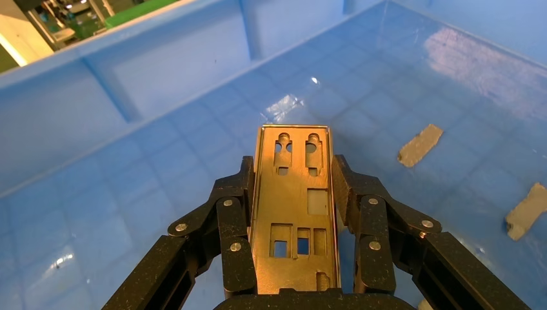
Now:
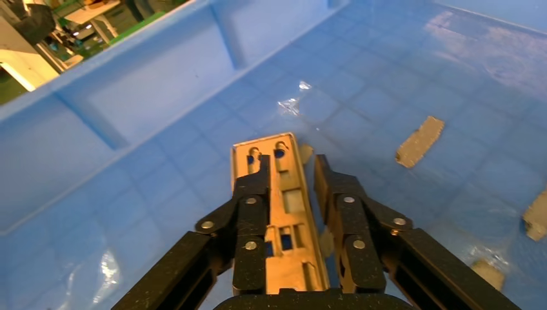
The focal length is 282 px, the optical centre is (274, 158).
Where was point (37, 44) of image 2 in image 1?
[28, 12]
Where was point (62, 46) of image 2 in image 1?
[52, 18]
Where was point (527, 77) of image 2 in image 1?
[517, 99]
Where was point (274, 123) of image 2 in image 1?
[286, 114]
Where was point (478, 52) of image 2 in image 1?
[476, 72]
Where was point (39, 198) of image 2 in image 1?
[48, 161]
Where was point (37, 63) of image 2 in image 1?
[26, 31]
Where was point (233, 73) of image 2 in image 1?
[250, 63]
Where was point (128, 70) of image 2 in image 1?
[153, 45]
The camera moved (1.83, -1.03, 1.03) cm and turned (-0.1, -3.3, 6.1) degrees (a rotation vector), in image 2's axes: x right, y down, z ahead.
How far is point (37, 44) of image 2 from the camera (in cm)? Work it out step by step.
In image 1: (28, 12)
Lens distortion: small
Corrected for the turn = (28, 12) rotated by (0.1, 3.3, -6.1) degrees = (42, 43)
Disparity in x = 42 − 37 = 5 px, too small to triangulate
Depth ≈ 153.6 cm
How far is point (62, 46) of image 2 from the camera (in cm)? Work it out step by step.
In image 1: (52, 18)
Lens distortion: small
Corrected for the turn = (52, 18) rotated by (0.1, 3.3, -6.1) degrees = (64, 46)
Disparity in x = 64 − 62 = 2 px, too small to triangulate
Depth ≈ 247.7 cm
